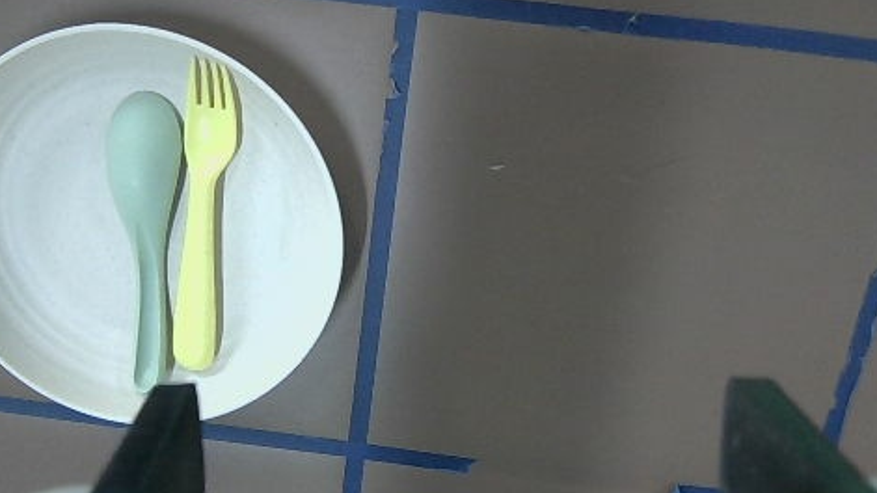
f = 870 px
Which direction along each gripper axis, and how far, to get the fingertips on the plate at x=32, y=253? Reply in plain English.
Move the gripper 7.8 inches left, 1.9 inches down and 10.4 inches forward.
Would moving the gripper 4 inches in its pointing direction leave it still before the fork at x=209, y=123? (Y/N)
Y
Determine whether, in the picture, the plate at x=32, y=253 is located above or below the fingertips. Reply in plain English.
In the picture, the plate at x=32, y=253 is above the fingertips.
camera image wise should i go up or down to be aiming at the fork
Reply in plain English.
Up, in the camera frame.
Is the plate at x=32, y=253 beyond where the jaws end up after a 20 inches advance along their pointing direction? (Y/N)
N
